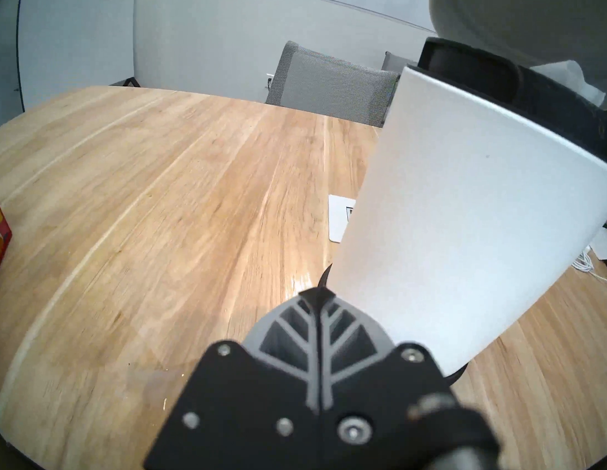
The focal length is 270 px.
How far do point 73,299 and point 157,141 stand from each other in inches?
14.20

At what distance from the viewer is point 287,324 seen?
8.4cm

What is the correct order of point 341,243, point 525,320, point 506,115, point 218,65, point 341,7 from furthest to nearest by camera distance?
point 218,65, point 341,7, point 525,320, point 341,243, point 506,115

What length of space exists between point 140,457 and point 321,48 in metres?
2.659

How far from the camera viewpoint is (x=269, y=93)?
1.024m

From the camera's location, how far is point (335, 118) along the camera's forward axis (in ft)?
2.718

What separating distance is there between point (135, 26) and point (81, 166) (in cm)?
270.8

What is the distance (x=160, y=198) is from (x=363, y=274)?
30.8 cm

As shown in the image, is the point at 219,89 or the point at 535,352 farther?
the point at 219,89

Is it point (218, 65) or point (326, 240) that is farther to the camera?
point (218, 65)

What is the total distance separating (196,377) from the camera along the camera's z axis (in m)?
0.064

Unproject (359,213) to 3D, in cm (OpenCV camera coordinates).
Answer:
(4.3, -1.7, 20.7)

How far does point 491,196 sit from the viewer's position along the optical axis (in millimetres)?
116

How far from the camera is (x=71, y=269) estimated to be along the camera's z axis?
255 mm

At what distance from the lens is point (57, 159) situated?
1.281 feet

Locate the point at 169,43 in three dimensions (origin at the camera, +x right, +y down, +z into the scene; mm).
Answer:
(-1228, -1716, 2147)

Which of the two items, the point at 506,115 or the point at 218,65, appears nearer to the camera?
the point at 506,115

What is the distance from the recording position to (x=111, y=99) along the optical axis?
2.075 feet

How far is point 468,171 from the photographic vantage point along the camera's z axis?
0.389 feet

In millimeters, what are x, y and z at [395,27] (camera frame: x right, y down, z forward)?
(763, -1739, 1972)

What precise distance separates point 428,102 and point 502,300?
12.1cm

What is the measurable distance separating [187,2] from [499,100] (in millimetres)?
2854

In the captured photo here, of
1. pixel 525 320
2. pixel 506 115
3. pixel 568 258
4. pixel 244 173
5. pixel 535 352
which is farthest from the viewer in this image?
pixel 244 173
